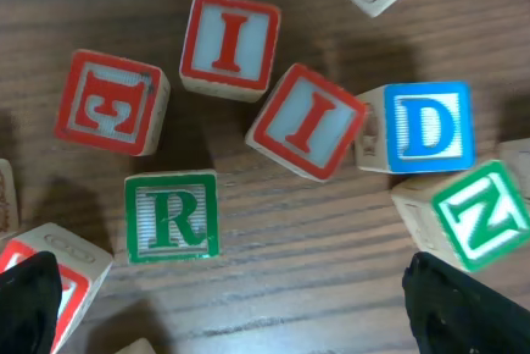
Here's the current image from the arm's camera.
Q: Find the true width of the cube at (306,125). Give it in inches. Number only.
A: 1.2
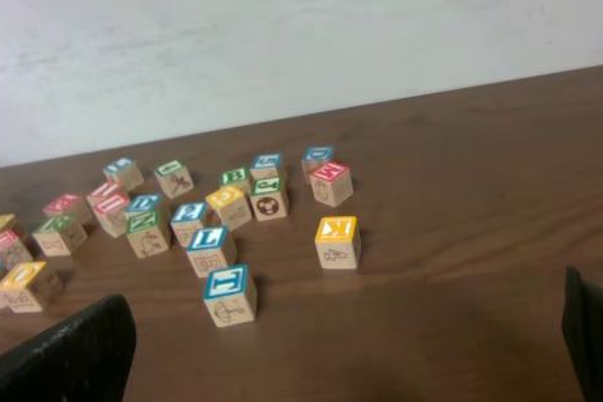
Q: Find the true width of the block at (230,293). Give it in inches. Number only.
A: 1.4
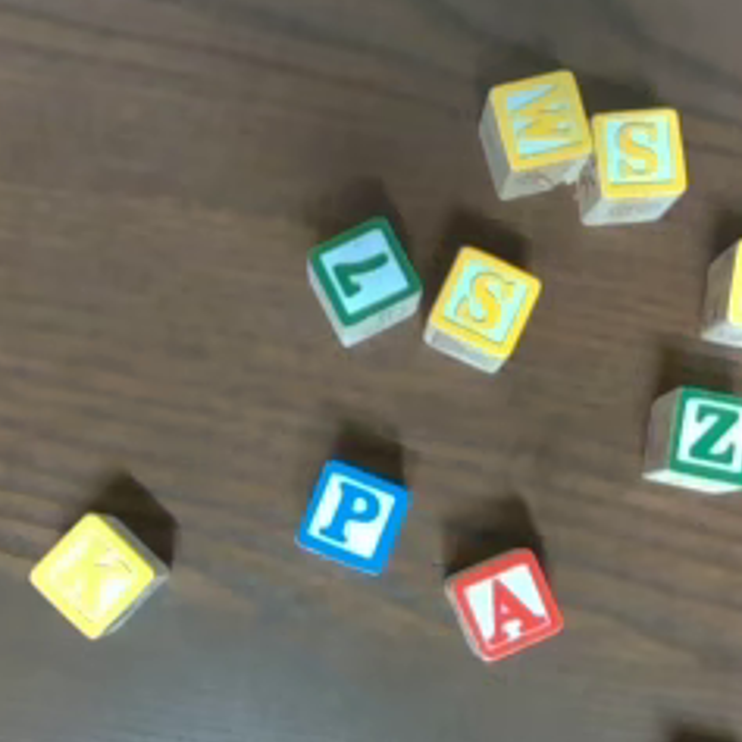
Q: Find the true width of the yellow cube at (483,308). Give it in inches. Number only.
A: 1.2
